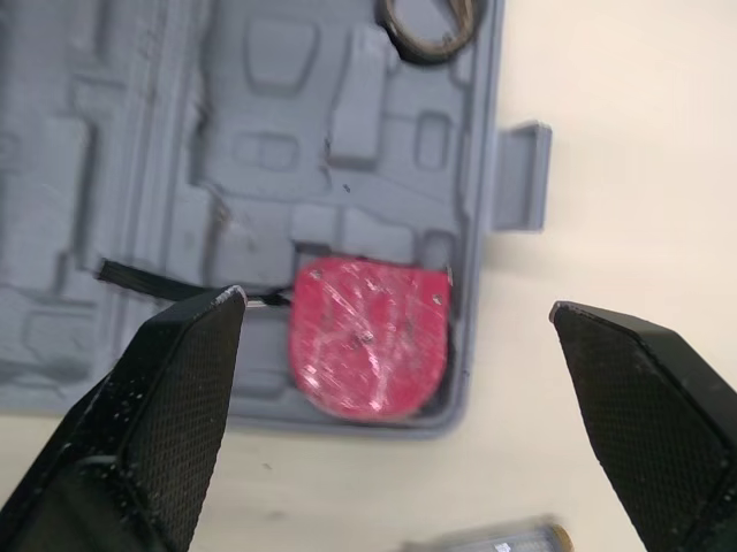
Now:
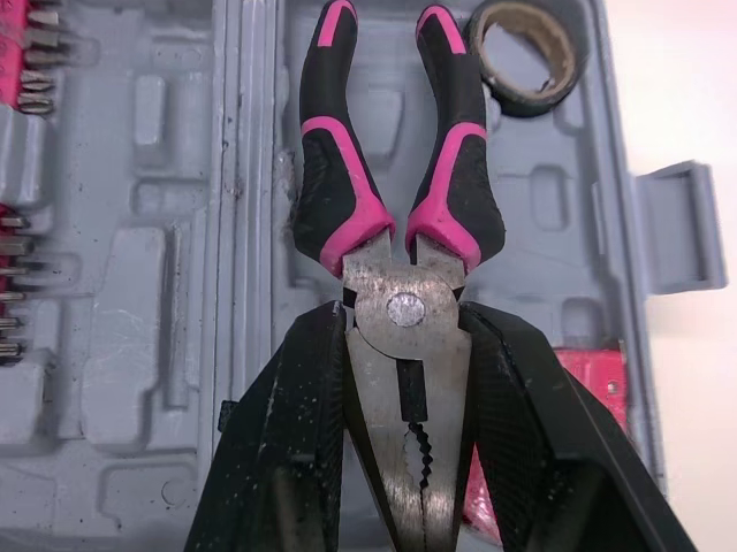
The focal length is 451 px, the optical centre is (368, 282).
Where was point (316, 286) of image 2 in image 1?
[213, 188]
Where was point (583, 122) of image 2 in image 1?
[470, 78]
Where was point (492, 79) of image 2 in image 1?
[391, 26]
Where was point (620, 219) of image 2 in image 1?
[481, 166]
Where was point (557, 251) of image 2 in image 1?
[425, 187]
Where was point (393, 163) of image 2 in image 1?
[299, 94]
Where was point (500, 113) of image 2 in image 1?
[398, 59]
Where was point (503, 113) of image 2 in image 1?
[402, 60]
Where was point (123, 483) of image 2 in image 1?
[43, 323]
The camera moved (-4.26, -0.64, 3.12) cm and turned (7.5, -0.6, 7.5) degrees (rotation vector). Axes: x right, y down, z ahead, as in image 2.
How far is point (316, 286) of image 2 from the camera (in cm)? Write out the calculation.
Same point in image 1: (213, 188)
Lens distortion: small
Corrected for the turn = (213, 188) rotated by (-7.5, 0.6, -7.5) degrees = (214, 269)
Disparity in x = 214 - 316 = -102 px
Pixels from centre = 214 - 368 = -154 px
Depth = (focal length × move right - pixels from centre × move ahead) / disparity = (451 × (-4.26) - (-154) × 3.12) / (-102) = (-1921.26 - (-480.48)) / (-102) = -1440.78 / (-102) = 14.1 cm
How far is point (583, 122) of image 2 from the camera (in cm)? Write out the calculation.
Same point in image 1: (470, 78)
Lens distortion: small
Corrected for the turn = (470, 78) rotated by (-7.5, 0.6, -7.5) degrees = (447, 134)
Disparity in x = 447 - 583 = -136 px
Pixels from centre = 447 - 368 = 79 px
Depth = (focal length × move right - pixels from centre × move ahead) / disparity = (451 × (-4.26) - 79 × 3.12) / (-136) = (-1921.26 - 246.48) / (-136) = -2167.74 / (-136) = 15.9 cm
